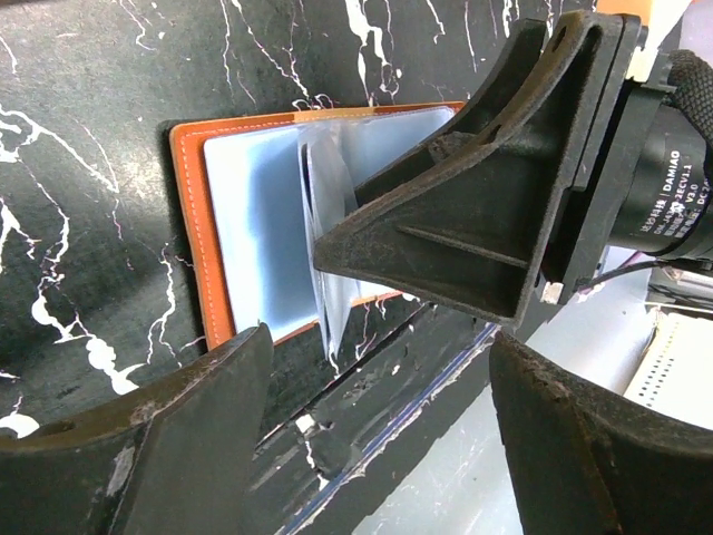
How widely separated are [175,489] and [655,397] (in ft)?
2.847

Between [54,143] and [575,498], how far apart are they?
172 mm

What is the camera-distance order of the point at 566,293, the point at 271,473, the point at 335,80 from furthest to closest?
the point at 271,473 > the point at 335,80 > the point at 566,293

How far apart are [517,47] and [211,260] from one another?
5.91 inches

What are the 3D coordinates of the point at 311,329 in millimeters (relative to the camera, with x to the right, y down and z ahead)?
(-23, 32, 252)

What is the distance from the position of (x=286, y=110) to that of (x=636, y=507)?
19.4 cm

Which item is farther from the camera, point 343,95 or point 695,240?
point 343,95

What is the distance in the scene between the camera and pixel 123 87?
166 millimetres

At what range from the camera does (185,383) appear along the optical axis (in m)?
0.095

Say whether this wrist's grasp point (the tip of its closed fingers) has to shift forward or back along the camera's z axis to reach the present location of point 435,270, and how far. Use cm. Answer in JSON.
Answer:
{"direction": "forward", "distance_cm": 3.0}

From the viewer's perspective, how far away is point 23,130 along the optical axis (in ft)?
0.493

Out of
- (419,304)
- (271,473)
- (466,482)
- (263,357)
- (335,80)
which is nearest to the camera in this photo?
(263,357)

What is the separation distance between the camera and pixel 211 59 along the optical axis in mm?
184

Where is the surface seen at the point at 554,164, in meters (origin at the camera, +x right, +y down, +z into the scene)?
(0.063, -0.033, 0.150)

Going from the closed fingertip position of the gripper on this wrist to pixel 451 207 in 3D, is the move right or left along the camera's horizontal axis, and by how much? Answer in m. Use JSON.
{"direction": "right", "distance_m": 0.027}

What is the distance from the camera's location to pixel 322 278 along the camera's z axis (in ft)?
0.734

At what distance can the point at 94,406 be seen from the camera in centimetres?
18.5

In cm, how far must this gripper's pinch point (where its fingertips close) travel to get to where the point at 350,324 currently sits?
12.6

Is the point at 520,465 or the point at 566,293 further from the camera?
the point at 566,293

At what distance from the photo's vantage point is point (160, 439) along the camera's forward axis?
0.248 ft

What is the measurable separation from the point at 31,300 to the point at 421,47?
21.5 cm

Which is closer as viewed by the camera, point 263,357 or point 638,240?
point 263,357

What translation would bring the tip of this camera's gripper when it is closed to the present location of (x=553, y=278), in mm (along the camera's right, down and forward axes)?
(66, -15, 24)

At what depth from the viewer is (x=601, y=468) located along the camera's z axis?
0.065 meters

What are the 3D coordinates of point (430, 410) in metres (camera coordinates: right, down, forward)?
(0.056, 0.108, 0.359)

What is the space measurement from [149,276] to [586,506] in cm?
16.7

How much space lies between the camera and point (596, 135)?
143 mm
